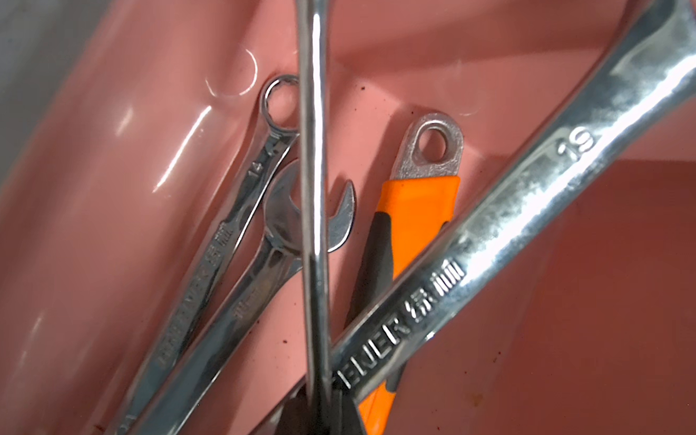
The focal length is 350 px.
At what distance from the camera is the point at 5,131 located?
4.81 inches

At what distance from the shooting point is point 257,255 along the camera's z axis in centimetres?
12.9

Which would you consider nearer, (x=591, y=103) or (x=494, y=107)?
(x=591, y=103)

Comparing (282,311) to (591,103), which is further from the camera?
(282,311)

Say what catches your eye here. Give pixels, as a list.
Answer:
- chrome wrench (316, 105)

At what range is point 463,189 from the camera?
0.146m

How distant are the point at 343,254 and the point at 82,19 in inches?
5.21

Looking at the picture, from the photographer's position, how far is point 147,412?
0.385ft

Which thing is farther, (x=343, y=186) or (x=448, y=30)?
(x=343, y=186)

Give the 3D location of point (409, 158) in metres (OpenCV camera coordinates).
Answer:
(0.023, -0.021, 0.137)

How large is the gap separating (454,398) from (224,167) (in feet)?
0.406

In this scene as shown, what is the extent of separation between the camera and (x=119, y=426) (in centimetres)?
11.9

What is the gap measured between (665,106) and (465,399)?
115mm

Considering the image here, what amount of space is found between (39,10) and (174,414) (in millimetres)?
150

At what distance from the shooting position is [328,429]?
0.083m

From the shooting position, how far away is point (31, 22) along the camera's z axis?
125 mm

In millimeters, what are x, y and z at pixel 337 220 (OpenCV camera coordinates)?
(-5, 1, 137)

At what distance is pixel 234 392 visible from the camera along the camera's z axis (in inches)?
5.12
